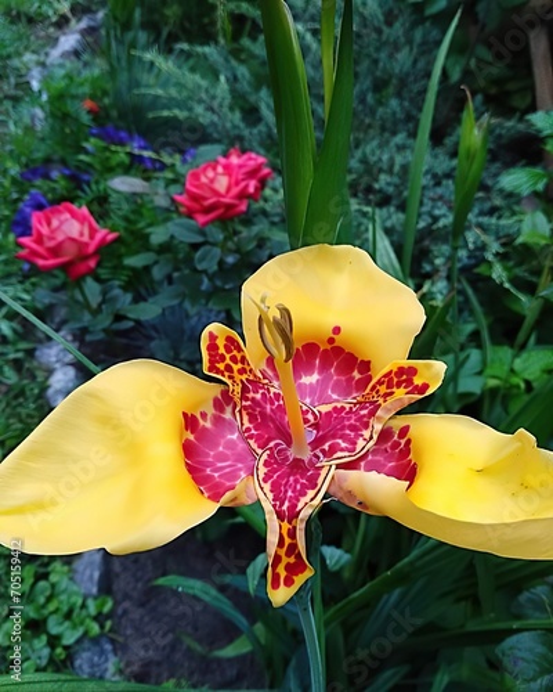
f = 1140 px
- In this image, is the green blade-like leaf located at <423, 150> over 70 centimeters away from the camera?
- no
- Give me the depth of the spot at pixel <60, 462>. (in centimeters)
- That's 30.7 centimeters.
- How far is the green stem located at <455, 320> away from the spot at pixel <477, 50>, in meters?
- 0.308 meters or so.
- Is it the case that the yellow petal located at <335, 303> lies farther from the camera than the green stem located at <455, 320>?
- no
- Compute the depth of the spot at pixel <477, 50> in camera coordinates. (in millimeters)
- 753 millimeters from the camera.
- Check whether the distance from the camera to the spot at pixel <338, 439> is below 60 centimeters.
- yes
